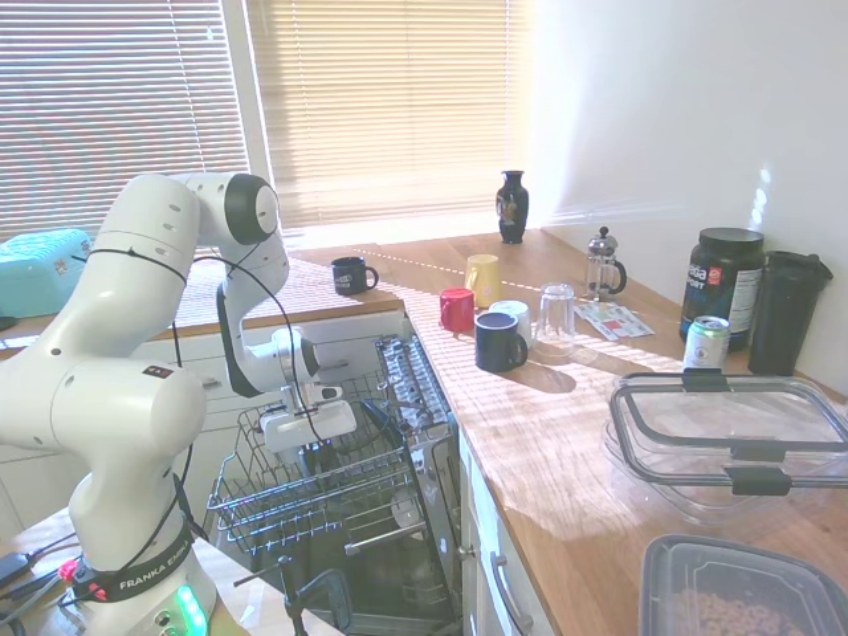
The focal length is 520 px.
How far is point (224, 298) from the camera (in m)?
0.92
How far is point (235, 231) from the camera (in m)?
0.73
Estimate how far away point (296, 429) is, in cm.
112.5
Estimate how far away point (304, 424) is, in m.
1.13
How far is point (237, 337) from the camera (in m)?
0.97
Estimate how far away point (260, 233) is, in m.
0.74
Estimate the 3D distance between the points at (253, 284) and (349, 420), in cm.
39.4
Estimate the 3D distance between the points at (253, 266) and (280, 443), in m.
0.43
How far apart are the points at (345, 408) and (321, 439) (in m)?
0.08
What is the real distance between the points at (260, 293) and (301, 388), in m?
0.28
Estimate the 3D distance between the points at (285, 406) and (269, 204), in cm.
52.4
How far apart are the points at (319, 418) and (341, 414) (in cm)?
4.7
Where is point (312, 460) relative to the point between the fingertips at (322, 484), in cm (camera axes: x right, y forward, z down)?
-2.2, -0.6, -5.3
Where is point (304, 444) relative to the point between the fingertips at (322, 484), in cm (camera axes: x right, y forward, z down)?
-4.0, -0.2, -8.7
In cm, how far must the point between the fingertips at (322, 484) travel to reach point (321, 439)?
9.7
